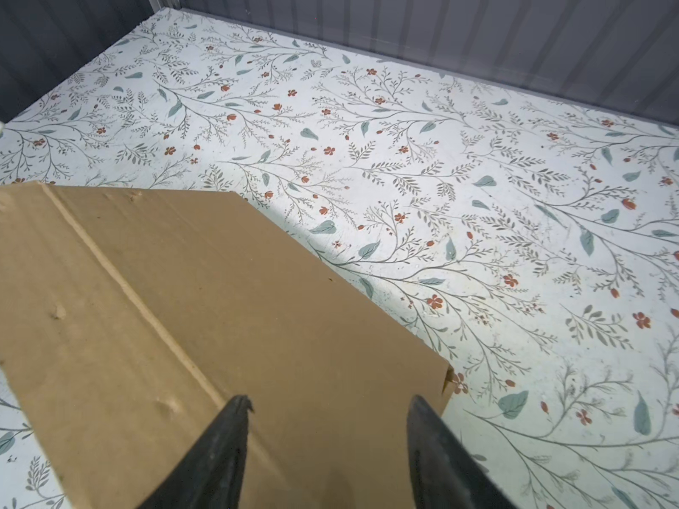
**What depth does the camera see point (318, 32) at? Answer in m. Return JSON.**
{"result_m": 0.569}

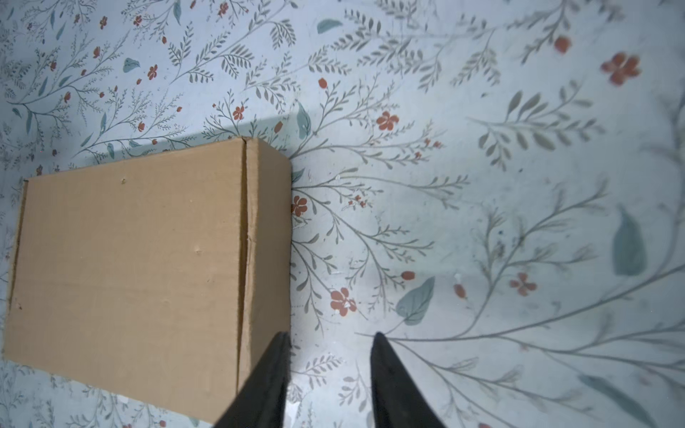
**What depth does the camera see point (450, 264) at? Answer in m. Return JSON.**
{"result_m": 0.152}

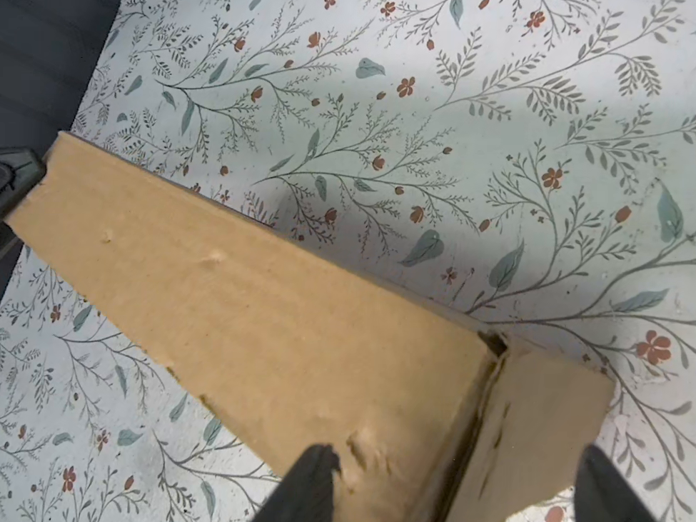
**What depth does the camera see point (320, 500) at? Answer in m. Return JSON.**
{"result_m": 0.086}

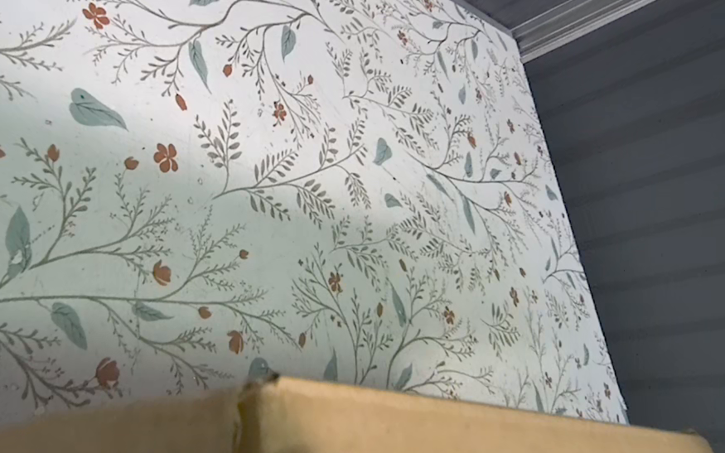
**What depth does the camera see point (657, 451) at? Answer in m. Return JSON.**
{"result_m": 0.256}

